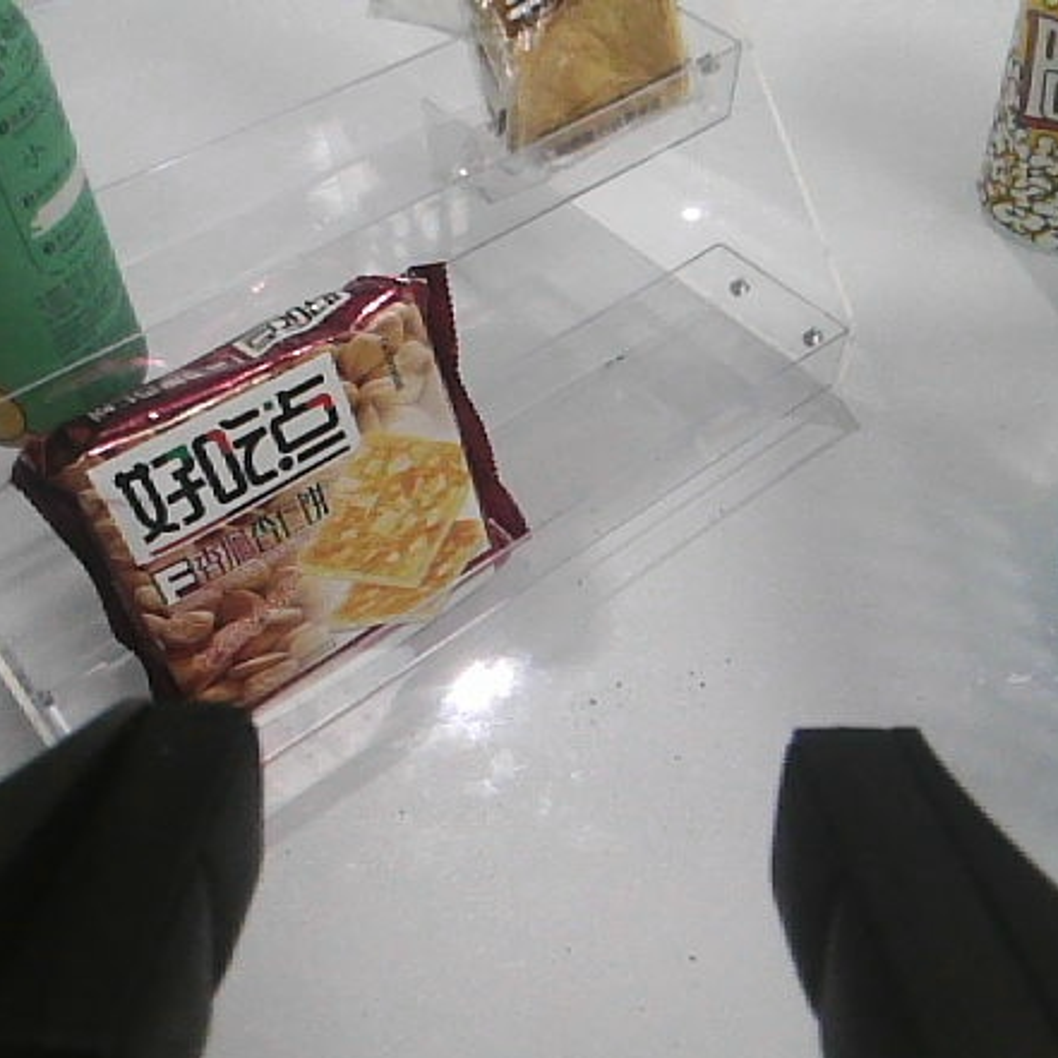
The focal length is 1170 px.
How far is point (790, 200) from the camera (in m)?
0.60
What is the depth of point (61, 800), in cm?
9.1
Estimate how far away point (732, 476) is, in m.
0.49
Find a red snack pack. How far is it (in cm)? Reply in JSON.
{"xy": [289, 497], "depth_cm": 36.9}
